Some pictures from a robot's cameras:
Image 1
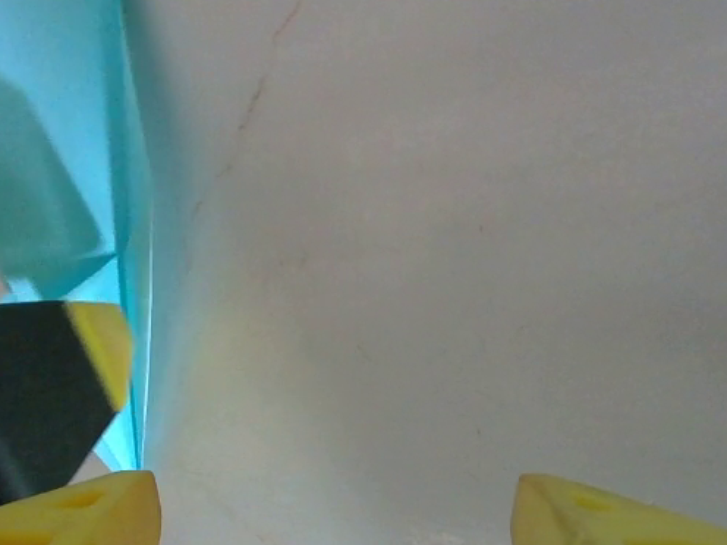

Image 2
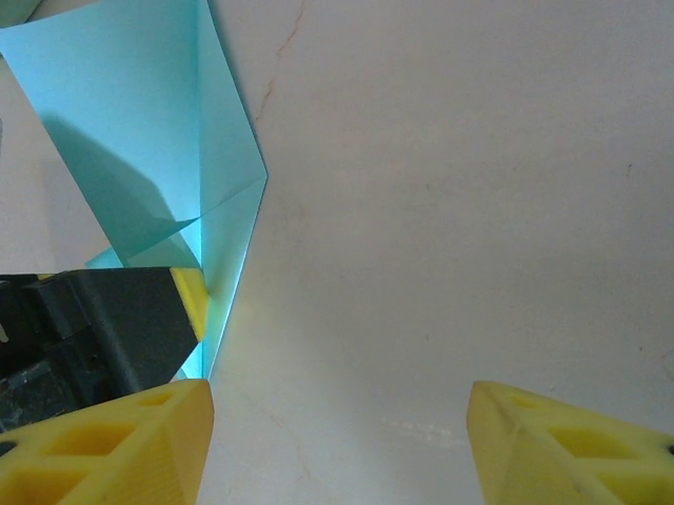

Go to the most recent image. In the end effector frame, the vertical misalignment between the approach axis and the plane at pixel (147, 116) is 4.0 centimeters up.
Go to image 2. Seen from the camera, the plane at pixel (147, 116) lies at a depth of 21.2 centimeters.
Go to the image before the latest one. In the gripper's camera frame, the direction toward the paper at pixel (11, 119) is up.
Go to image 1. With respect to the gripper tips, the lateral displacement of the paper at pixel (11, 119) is 10.7 centimeters left.
